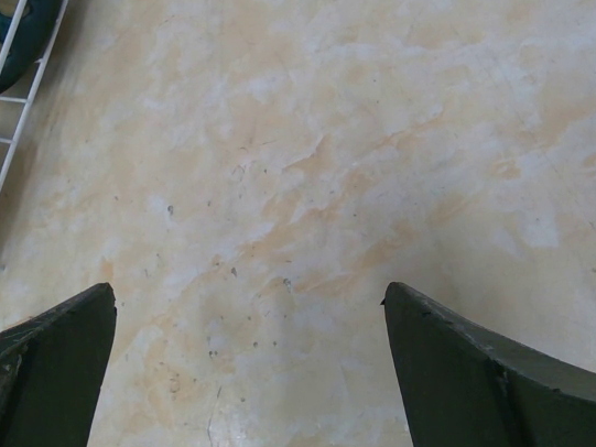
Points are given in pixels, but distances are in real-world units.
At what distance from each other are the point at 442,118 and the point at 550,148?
4.4 centimetres

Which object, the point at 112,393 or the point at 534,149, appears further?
the point at 112,393

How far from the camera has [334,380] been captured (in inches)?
7.96

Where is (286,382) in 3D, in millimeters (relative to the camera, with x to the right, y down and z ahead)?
(-5, 70, 210)

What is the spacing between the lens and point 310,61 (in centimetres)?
24.6

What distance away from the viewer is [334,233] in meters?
0.218

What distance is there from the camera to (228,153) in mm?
254

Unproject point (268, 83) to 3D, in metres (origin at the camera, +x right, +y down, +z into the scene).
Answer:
(-0.016, -0.075, 0.254)

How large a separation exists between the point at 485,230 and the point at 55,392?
0.160m

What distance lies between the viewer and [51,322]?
0.334 feet

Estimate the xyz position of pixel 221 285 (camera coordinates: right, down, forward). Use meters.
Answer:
(-0.038, 0.031, 0.236)

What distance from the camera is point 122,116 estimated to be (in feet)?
0.971

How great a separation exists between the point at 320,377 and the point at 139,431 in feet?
0.339

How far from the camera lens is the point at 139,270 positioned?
0.261 m

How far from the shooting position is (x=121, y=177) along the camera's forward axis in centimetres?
28.3

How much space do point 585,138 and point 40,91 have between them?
13.51 inches

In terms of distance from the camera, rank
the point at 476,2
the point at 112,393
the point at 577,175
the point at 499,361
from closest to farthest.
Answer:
the point at 499,361 → the point at 577,175 → the point at 476,2 → the point at 112,393

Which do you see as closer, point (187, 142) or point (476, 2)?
point (476, 2)

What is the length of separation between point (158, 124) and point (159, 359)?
0.136 m

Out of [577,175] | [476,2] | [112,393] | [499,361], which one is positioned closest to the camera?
[499,361]

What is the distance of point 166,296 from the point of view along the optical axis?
0.814 ft

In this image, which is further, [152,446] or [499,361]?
[152,446]

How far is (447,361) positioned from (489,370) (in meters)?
0.017
